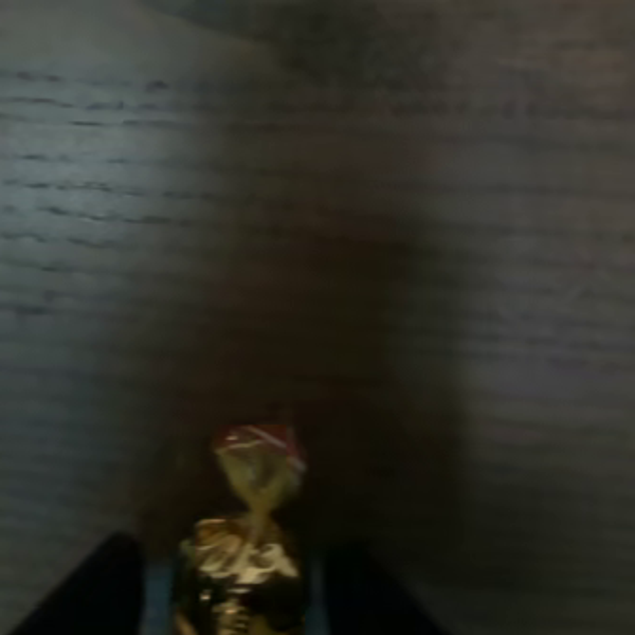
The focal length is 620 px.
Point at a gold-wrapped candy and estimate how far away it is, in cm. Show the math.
Pixel: (237, 580)
Edge pixels: (180, 549), (299, 559)
Size in pixels = √((299 - 180)² + (559 - 549)²) = 119 px
Actual size ≈ 1.9 cm
Depth = focal length · actual size / size in pixels = 620 · 1.9 / 119 = 9.9 cm
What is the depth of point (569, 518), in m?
0.101
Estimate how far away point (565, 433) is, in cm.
9.7
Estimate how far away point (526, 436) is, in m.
0.098
